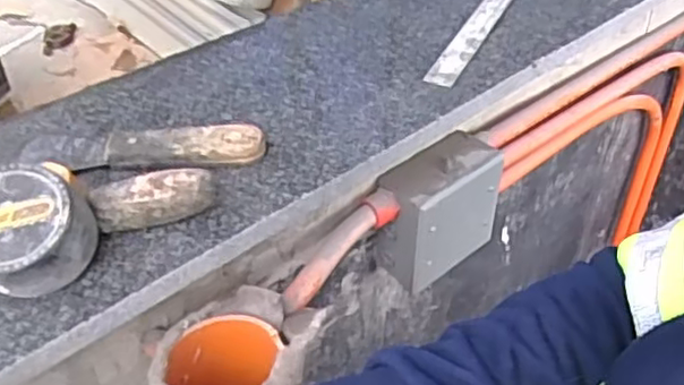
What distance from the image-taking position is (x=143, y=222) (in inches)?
18.51

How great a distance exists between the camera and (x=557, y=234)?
3.525ft

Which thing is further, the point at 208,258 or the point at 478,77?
the point at 478,77

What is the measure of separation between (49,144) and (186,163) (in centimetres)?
9.7

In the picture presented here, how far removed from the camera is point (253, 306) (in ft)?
1.69

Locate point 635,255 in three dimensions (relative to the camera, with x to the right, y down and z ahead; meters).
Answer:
(0.143, 0.031, 0.335)

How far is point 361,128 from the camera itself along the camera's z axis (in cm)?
55.9

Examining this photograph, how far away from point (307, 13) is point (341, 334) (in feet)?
1.08

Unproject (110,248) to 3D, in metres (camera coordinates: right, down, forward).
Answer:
(-0.142, 0.035, 0.470)

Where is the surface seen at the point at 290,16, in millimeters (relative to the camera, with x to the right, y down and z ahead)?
(-46, -163, 681)

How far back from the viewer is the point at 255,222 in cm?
48.7

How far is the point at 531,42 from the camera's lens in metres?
0.66

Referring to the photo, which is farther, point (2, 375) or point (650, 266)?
point (2, 375)

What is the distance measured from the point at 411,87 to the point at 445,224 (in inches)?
5.42

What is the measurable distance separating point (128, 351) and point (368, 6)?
0.38m

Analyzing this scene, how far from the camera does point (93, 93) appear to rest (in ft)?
1.92

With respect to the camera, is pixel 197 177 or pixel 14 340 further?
pixel 197 177

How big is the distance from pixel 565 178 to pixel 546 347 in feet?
2.31

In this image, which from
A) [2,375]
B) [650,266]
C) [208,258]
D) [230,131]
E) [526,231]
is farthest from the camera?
[526,231]

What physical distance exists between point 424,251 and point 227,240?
24.5cm

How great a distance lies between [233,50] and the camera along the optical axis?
63.8 centimetres

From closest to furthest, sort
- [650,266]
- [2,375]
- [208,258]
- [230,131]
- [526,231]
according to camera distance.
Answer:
[650,266]
[2,375]
[208,258]
[230,131]
[526,231]

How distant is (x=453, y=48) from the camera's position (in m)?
0.64
